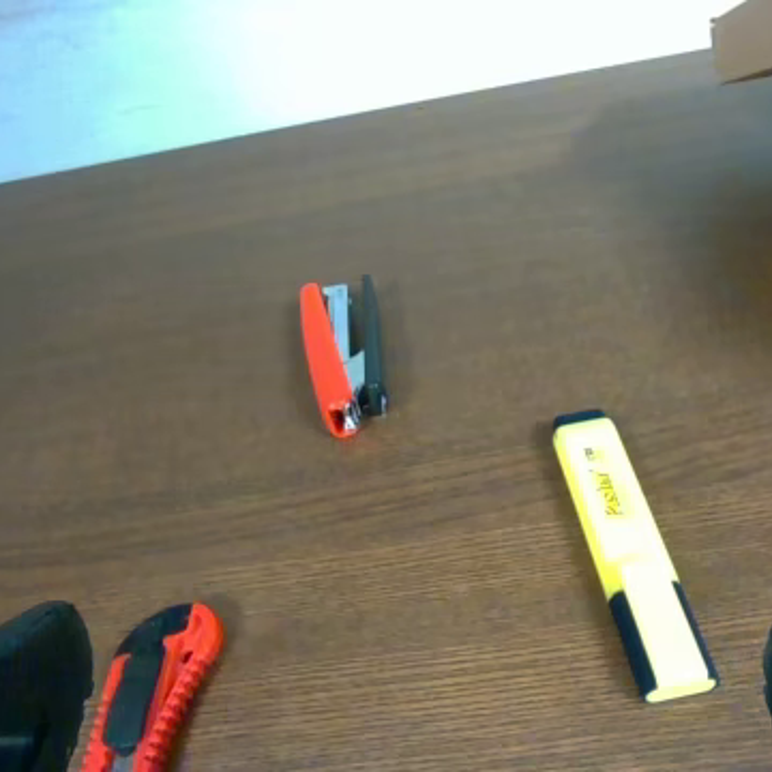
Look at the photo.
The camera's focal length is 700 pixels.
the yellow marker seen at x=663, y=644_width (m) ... 0.024
